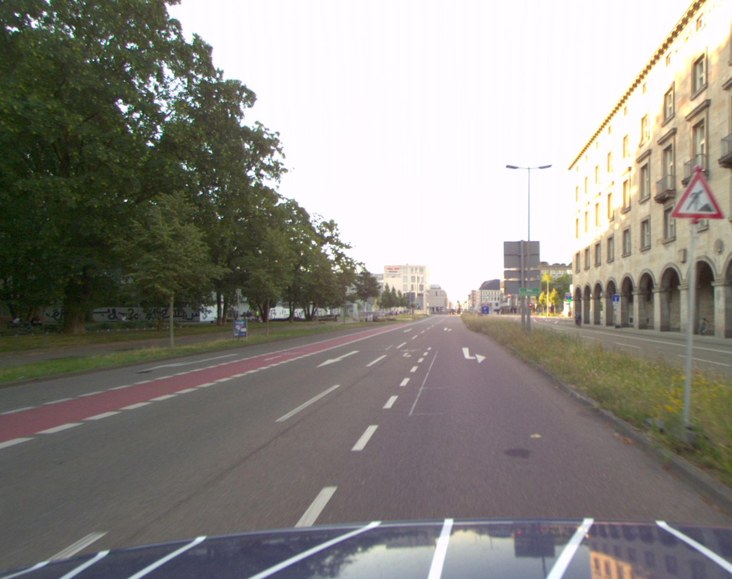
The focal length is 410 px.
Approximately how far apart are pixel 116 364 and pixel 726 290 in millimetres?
27840

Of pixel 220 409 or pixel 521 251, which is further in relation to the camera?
pixel 521 251

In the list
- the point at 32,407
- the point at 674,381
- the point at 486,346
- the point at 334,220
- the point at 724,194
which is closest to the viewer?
the point at 674,381

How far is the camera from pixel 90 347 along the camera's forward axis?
2137 cm

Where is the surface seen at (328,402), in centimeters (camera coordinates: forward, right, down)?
(804, -62, 216)

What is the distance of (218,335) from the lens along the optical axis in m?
30.7

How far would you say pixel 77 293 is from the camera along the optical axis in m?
23.6

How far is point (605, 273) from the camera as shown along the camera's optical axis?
37282 mm

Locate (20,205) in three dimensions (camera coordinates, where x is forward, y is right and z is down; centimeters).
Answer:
(2290, -1527, -371)

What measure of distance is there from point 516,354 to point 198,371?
33.2 ft

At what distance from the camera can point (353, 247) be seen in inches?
2270

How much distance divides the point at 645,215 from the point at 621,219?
4.91 m

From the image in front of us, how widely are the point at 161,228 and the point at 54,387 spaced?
357 inches

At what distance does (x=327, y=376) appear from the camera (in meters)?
11.3

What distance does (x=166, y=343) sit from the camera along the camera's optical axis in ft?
81.3

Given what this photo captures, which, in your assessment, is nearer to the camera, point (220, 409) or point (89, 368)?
point (220, 409)

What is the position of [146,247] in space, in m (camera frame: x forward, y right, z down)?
(22.99, -10.21, -1.93)

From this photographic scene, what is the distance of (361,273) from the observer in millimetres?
56716

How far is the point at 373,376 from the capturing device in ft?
35.7

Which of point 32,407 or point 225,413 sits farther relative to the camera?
point 32,407

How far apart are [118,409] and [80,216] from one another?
14.3 metres

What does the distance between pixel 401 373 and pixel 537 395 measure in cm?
438

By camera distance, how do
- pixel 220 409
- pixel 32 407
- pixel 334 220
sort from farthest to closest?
1. pixel 334 220
2. pixel 32 407
3. pixel 220 409
